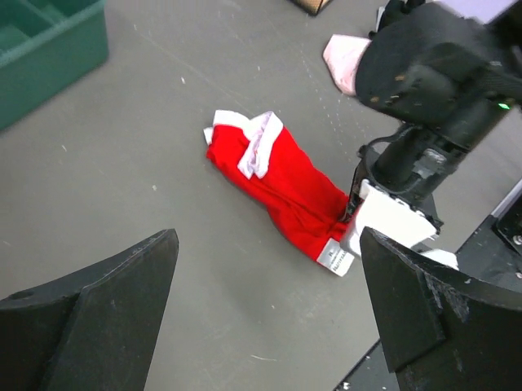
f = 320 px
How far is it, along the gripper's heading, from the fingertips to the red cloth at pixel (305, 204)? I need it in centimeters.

Approximately 15.7 centimeters.

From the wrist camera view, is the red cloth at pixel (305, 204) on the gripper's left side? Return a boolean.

False

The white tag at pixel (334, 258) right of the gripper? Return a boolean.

True

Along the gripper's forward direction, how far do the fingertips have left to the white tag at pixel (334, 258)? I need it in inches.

Approximately 4.0 inches.

